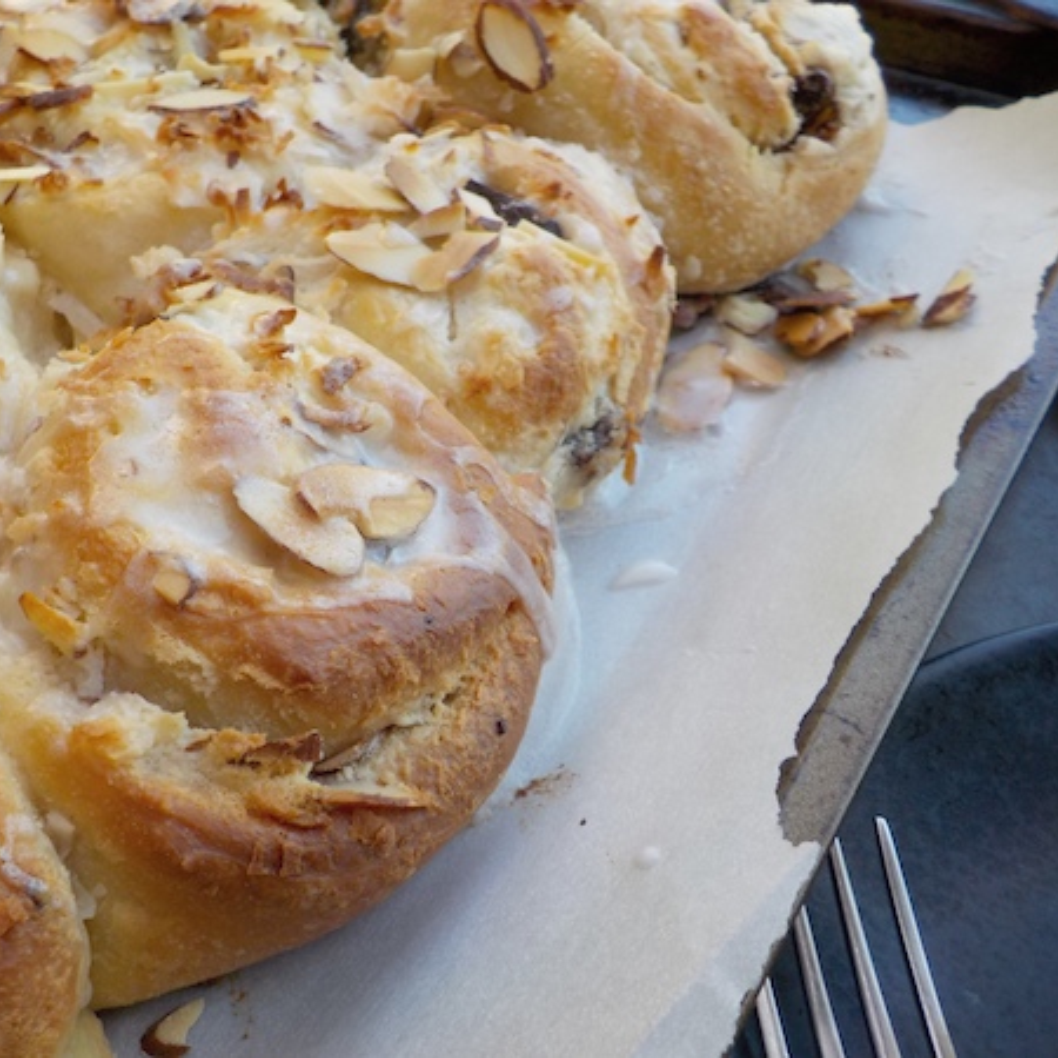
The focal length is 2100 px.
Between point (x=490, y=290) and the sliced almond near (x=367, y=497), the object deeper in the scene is point (x=490, y=290).
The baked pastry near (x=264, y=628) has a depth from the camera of 11 inches.
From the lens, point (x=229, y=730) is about 11 inches away.
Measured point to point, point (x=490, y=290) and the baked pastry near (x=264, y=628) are 3 inches apart.
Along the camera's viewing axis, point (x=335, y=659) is 11 inches out.
